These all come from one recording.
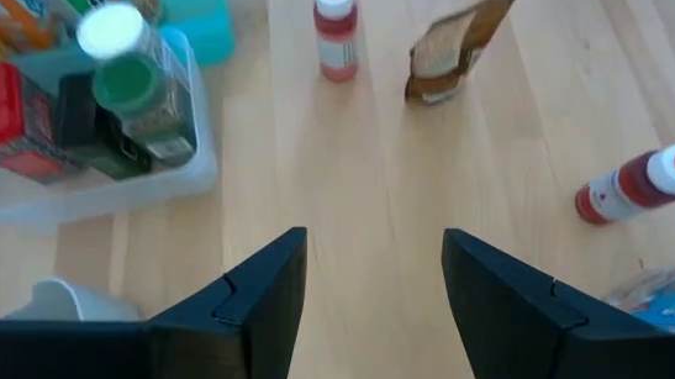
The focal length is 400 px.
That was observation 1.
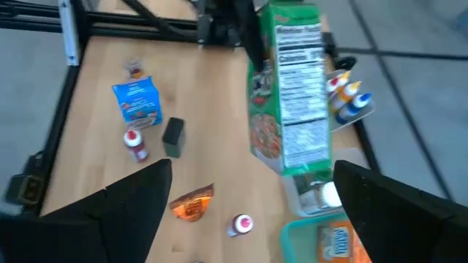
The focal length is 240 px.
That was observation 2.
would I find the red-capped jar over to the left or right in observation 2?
left
